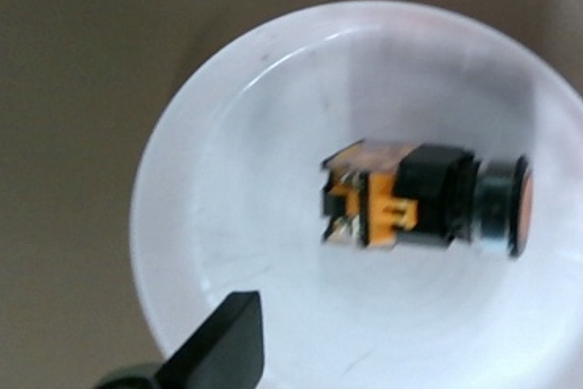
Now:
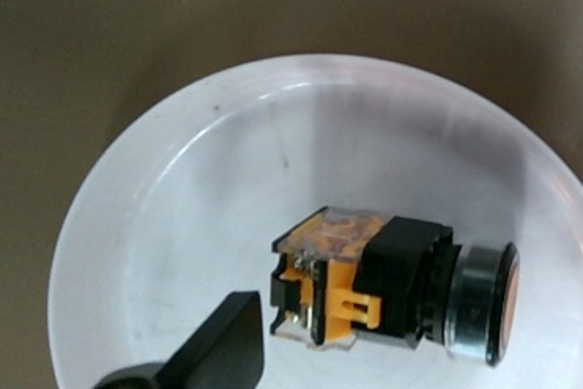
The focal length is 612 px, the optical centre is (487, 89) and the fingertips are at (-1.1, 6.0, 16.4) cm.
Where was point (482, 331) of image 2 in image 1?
[503, 226]
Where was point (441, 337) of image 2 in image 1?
[469, 237]
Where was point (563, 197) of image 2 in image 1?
[570, 117]
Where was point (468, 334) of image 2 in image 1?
[492, 230]
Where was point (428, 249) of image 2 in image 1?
[452, 166]
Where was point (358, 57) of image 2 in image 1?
[385, 1]
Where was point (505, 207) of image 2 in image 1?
[518, 129]
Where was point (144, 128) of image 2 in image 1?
[204, 77]
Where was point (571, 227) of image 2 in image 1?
[577, 144]
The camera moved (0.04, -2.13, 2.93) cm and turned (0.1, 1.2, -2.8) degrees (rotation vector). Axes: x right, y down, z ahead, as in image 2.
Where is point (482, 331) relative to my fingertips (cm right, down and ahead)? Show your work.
Same point in image 1: (503, 226)
Lens distortion: small
Without the rotation = (503, 226) rotated by (-0.1, -1.2, 2.8) degrees = (483, 227)
Disparity in y = 227 - 331 = -104 px
Pixels from centre = 227 - 89 = 138 px
Depth = (focal length * move down - pixels from centre * move ahead) / disparity = (612 * (-2.13) - 138 * 2.93) / (-104) = (-1303.56 - 404.34) / (-104) = -1707.9 / (-104) = 16.4 cm
Right of the camera = (x - centre x) * depth / focal length = (482 - 487) * 16.4 / 612 = -0.1 cm
Down from the camera = (y - centre y) * depth / focal length = (331 - 89) * 16.4 / 612 = 6.5 cm
From the fingertips = (right, down, depth) - fingertips = (-0.1, 6.5, 16.4) - (-1.1, 6.0, 16.4) = (1.0, 0.5, 0.0) cm
Would the fingertips close on that exact spot? yes
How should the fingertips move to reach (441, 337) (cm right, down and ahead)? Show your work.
Same point in image 1: (469, 237)
Lens distortion: small
Without the rotation = (469, 237) rotated by (-0.1, -1.2, 2.8) degrees = (449, 237)
Disparity in y = 237 - 337 = -100 px
Pixels from centre = 237 - 89 = 148 px
Depth = (focal length * move down - pixels from centre * move ahead) / disparity = (612 * (-2.13) - 148 * 2.93) / (-100) = (-1303.56 - 433.64) / (-100) = -1737.2 / (-100) = 17.4 cm
Right of the camera = (x - centre x) * depth / focal length = (441 - 487) * 17.4 / 612 = -1.3 cm
Down from the camera = (y - centre y) * depth / focal length = (337 - 89) * 17.4 / 612 = 7.1 cm
From the fingertips = (right, down, depth) - fingertips = (-1.3, 7.1, 17.4) - (-1.1, 6.0, 16.4) = (-0.2, 1.1, 1.0) cm
Would the fingertips close on that exact spot? maybe
